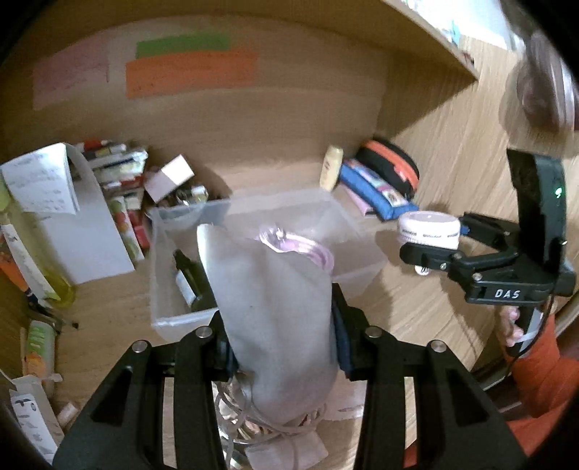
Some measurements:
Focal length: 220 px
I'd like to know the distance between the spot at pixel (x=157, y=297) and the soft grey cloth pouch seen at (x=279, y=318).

It comes to 0.165 m.

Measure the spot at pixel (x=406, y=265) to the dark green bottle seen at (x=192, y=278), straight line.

approx 0.352 m

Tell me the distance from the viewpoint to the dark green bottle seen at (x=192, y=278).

Roughly 0.235 m from the viewpoint.

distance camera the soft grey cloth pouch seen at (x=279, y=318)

About 0.086 m from the camera.

